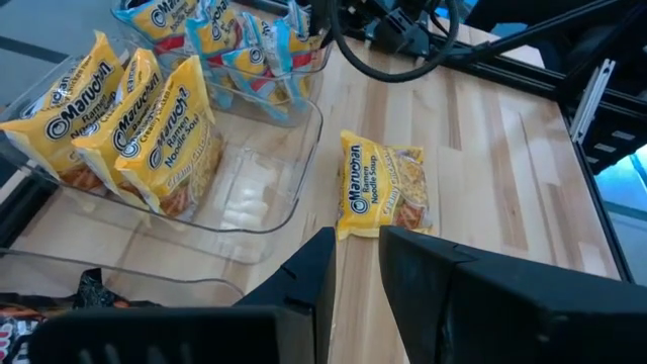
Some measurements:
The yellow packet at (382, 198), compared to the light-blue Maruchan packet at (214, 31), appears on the right side in the image.
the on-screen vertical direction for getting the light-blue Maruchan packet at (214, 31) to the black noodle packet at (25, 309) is down
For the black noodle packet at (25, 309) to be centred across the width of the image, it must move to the right.
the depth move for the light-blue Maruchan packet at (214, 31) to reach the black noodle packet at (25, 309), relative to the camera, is closer
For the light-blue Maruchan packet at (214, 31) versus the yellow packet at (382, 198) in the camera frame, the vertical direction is up.
